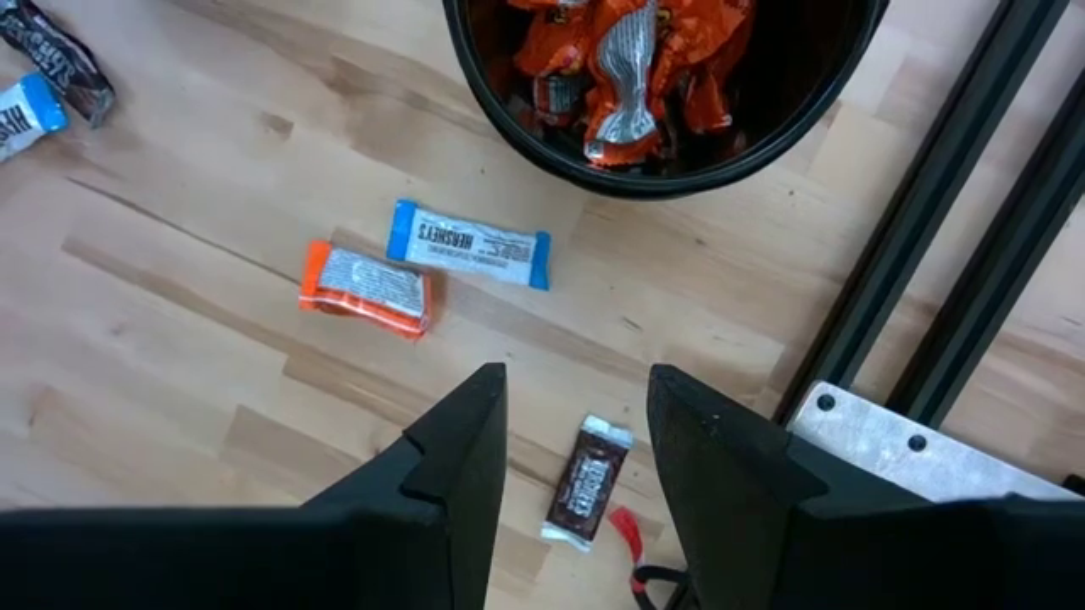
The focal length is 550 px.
Horizontal move in the image needed to bring the orange bar @ (x=365, y=290) to the dark brown bar @ (x=585, y=483): right.
The dark brown bar @ (x=585, y=483) is the target; the vertical direction the orange bar @ (x=365, y=290) needs to travel in the image is down.
The blue-and-white bar @ (x=468, y=246) reaches the dark brown bar @ (x=585, y=483) after moving, by the camera's directions, 6.6 centimetres to the right, 13.9 centimetres down and 2.4 centimetres forward.
